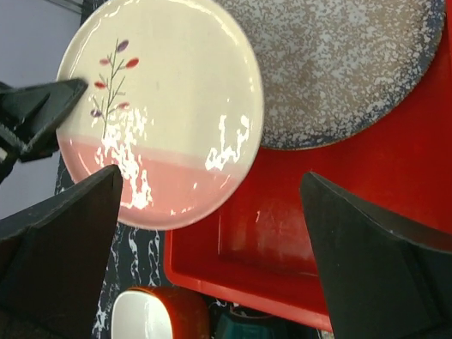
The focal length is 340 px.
To bring the red plastic bin at x=414, y=163 to the pink-cream plate at x=168, y=111, is the motion to the right or to the left in the image?
[1] right
[2] left
2
In the wrist camera image, which vertical direction is the red plastic bin at x=414, y=163 from the pink-cream plate at x=168, y=111? Choose down or up.
[1] down
[2] up
1
Say the robot moves its gripper 20 cm forward in the direction it's pointing. Would the fingertips end up short of where they'd be level with the pink-cream plate at x=168, y=111?
[1] No
[2] Yes
1
